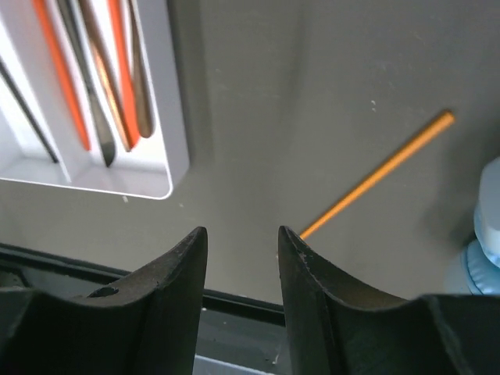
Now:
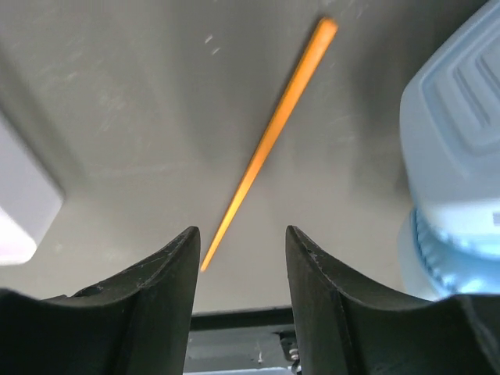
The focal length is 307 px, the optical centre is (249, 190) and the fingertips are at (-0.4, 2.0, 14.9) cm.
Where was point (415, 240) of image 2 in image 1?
[465, 266]
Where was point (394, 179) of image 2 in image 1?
[451, 228]
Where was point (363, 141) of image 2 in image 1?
[439, 193]
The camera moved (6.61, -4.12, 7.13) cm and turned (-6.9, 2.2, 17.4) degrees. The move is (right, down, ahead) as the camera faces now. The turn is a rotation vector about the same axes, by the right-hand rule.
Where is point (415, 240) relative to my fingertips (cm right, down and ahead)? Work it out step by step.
Match in image 1: (465, 266)
Lens distortion: small
Without the rotation = (465, 266) rotated by (6.9, -2.2, -17.4) degrees = (453, 164)
Parallax in y = 164 - 240 = -76 px
Pixels from centre = 164 - 190 = -26 px
Depth = (focal length * move down - pixels from centre * move ahead) / parallax = (307 * (-4.12) - (-26) * 7.13) / (-76) = (-1264.84 - (-185.38)) / (-76) = -1079.46 / (-76) = 14.2 cm
Right of the camera = (x - centre x) * depth / focal length = (415 - 249) * 14.2 / 307 = 7.7 cm
Down from the camera = (y - centre y) * depth / focal length = (240 - 190) * 14.2 / 307 = 2.3 cm
From the fingertips = (right, down, depth) - fingertips = (7.7, 2.3, 14.2) - (-0.4, 2.0, 14.9) = (8.1, 0.3, -0.7) cm
If I closed now, would that point be between the fingertips? no
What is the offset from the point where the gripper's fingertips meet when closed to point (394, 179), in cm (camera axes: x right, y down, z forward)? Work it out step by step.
Match in image 1: (451, 228)
Lens distortion: small
Without the rotation = (451, 228) rotated by (6.9, -2.2, -17.4) degrees = (432, 132)
Parallax in y = 132 - 179 = -47 px
Pixels from centre = 132 - 190 = -58 px
Depth = (focal length * move down - pixels from centre * move ahead) / parallax = (307 * (-4.12) - (-58) * 7.13) / (-47) = (-1264.84 - (-413.54)) / (-47) = -851.3 / (-47) = 18.1 cm
Right of the camera = (x - centre x) * depth / focal length = (394 - 249) * 18.1 / 307 = 8.5 cm
Down from the camera = (y - centre y) * depth / focal length = (179 - 190) * 18.1 / 307 = -0.6 cm
From the fingertips = (right, down, depth) - fingertips = (8.5, -0.6, 18.1) - (-0.4, 2.0, 14.9) = (8.9, -2.6, 3.2) cm
If I closed now, would that point be between the fingertips? no
